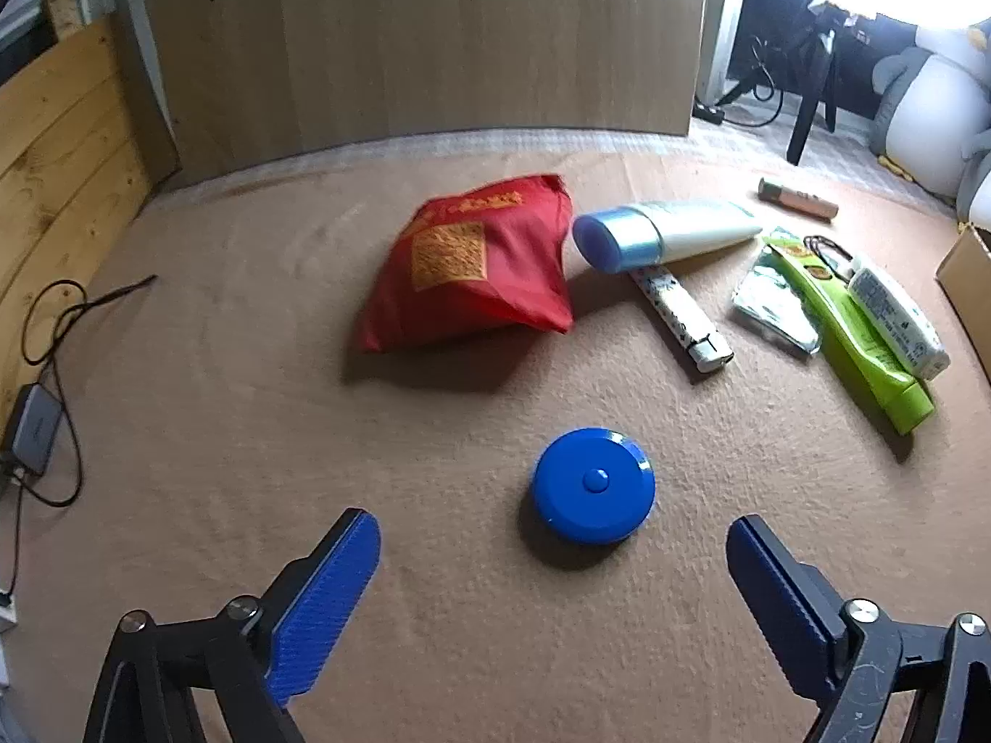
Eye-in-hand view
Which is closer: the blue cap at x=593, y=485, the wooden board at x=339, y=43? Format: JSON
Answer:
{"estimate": "blue cap"}
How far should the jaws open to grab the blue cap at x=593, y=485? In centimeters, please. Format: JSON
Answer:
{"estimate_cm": 5.0}
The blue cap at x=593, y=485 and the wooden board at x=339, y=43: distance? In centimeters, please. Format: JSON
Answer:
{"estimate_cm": 42.2}
